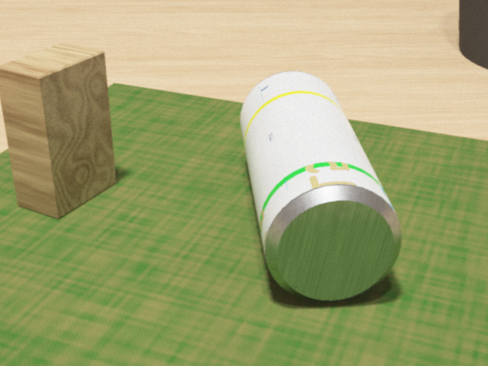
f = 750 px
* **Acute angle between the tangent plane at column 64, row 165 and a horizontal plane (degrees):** 90 deg
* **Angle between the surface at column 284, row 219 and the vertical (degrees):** 24 deg
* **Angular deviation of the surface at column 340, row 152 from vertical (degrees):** 75 deg
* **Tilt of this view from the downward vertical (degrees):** 62 deg
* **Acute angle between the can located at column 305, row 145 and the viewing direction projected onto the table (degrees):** 5 deg
